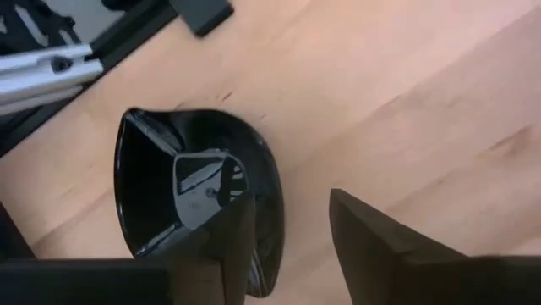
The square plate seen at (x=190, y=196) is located 2.1 inches from the end effector's fingertips.
